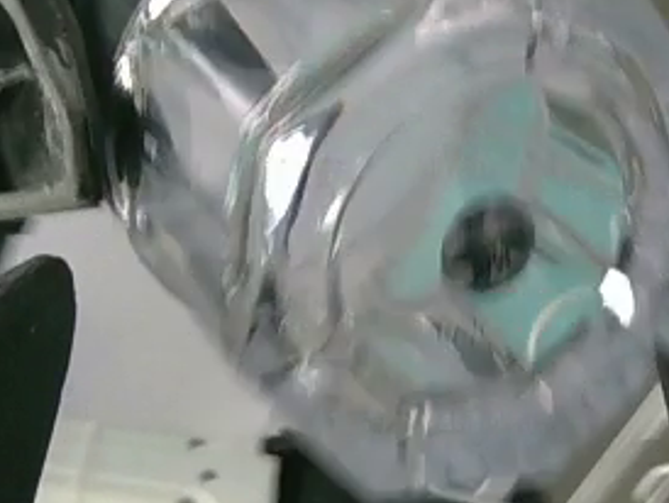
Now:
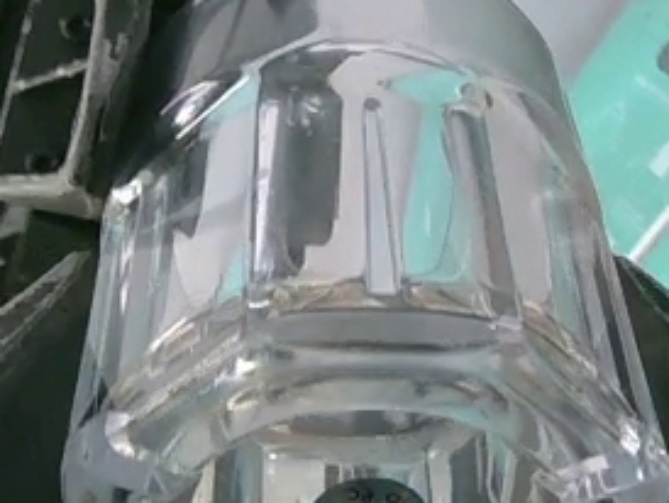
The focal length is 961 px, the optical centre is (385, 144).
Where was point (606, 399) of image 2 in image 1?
moved
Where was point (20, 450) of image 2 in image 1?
on the gripper
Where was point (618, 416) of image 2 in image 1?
moved
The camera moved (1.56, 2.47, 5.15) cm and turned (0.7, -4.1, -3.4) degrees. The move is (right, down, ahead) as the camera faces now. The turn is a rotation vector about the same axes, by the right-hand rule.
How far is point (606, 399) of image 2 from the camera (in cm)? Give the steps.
In image 1: it moved, so can't triangulate
Depth ≈ 9.9 cm
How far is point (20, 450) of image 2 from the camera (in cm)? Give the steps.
In image 1: it moves with the camera, so can't triangulate
Depth ≈ 10.0 cm
